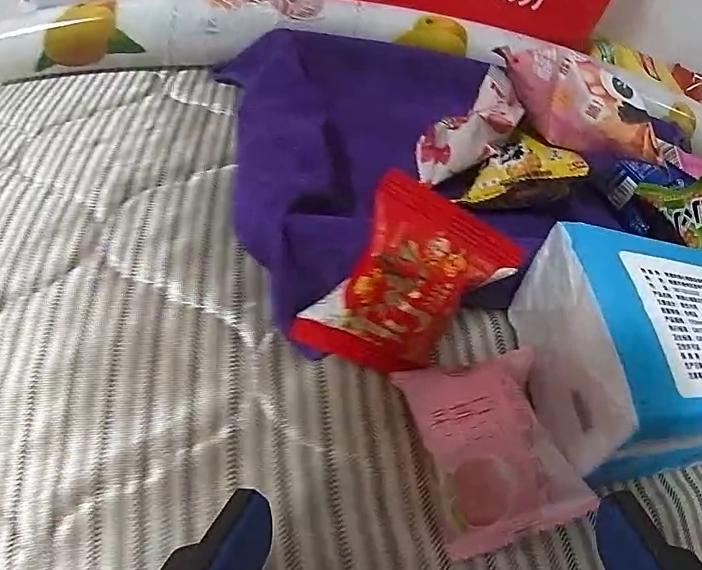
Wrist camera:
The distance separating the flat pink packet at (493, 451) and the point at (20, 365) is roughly 17.8 centimeters.
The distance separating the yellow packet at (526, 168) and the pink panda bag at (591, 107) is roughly 4.6 centimeters.
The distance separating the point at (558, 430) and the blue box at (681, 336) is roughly 5.8 centimeters.
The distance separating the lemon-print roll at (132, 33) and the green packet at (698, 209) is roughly 36.2 centimeters.
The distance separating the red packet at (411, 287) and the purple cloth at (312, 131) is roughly 10.4 centimeters.
